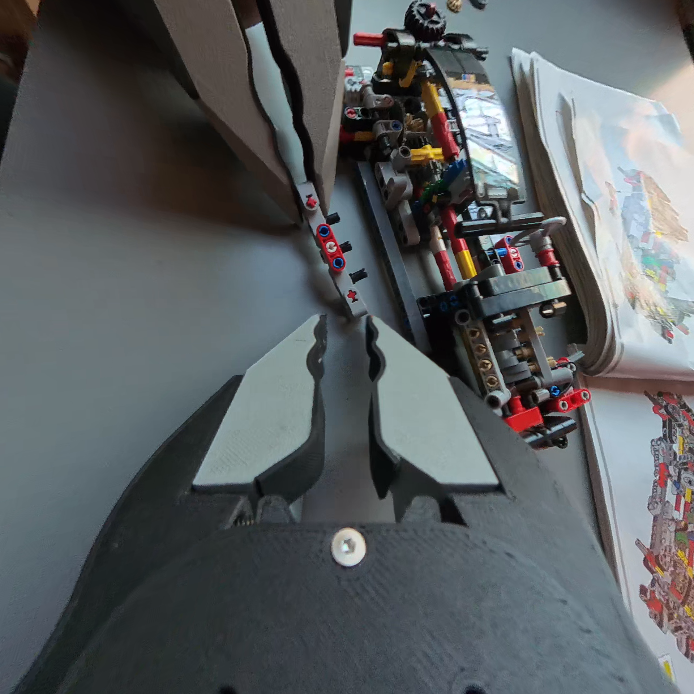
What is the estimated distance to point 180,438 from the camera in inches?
2.89

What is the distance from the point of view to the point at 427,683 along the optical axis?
0.037 metres

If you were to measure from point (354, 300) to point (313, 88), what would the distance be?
90 mm

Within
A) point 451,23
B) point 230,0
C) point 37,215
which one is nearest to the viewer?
point 230,0

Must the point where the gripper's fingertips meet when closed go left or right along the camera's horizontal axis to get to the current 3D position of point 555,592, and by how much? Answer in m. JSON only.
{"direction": "right", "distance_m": 0.033}

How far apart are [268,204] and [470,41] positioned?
5.11 inches

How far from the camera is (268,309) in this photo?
14.9cm

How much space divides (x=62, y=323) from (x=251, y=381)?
98 mm

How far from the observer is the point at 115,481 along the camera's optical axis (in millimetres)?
118

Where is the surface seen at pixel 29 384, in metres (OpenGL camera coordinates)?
(-0.127, -0.015, -0.117)

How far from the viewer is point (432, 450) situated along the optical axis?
0.071 m

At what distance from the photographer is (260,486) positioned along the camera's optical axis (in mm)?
64

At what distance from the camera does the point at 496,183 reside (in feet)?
0.398

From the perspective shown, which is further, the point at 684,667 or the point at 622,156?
the point at 622,156

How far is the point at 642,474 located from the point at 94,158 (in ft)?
1.179

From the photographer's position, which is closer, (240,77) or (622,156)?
(240,77)

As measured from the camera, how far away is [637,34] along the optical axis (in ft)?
1.034

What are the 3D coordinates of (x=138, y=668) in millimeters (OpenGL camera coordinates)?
(-27, -42, -38)

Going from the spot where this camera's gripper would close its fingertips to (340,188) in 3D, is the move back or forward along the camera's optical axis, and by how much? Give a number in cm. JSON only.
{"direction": "forward", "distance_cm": 2.2}

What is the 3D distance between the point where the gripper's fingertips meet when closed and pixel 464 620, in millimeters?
124

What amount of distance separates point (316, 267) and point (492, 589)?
0.147 metres

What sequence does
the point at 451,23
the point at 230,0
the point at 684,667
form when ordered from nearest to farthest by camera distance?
1. the point at 230,0
2. the point at 684,667
3. the point at 451,23

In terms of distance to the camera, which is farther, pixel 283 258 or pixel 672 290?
pixel 672 290

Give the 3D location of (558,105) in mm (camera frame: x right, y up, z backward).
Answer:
(168, 192, -231)

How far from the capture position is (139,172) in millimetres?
145

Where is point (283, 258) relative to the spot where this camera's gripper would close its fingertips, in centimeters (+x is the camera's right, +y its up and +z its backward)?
(-3.4, 3.3, -0.4)

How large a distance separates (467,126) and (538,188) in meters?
0.139
